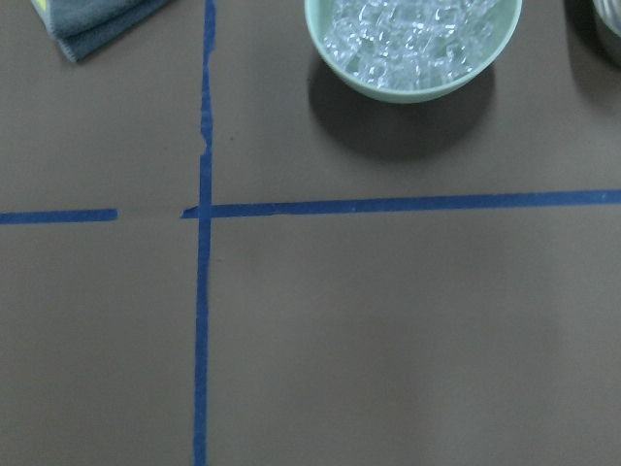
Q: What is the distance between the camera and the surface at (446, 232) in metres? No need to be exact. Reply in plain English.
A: 0.32 m.
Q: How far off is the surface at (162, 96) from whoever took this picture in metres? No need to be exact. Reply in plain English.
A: That's 0.36 m.
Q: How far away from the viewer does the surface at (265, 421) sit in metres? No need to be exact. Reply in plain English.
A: I'd say 0.32 m.
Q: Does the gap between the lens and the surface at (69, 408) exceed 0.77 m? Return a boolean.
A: False
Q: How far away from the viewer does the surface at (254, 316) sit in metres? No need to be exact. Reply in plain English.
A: 0.33 m, roughly.
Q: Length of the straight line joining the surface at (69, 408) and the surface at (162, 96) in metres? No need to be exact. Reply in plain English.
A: Approximately 0.25 m.
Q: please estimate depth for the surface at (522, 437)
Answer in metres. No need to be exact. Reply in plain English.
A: It's roughly 0.29 m from the lens.
